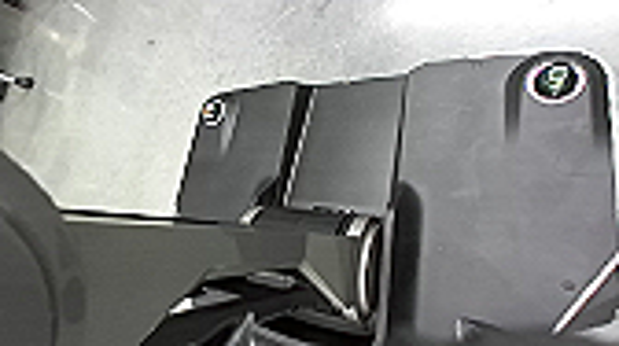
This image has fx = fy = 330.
Depth-wise, of pixel column 259, row 134 and pixel column 510, row 64, the nearer is pixel column 510, row 64.
Depth-wise, of pixel column 145, row 86 and pixel column 440, row 34, the nearer is pixel column 440, row 34.
Depth-wise, of pixel column 226, row 141 and pixel column 536, row 101, the nearer is pixel column 536, row 101.
The z-distance from the camera to pixel column 193, row 16 is 46.1 in.
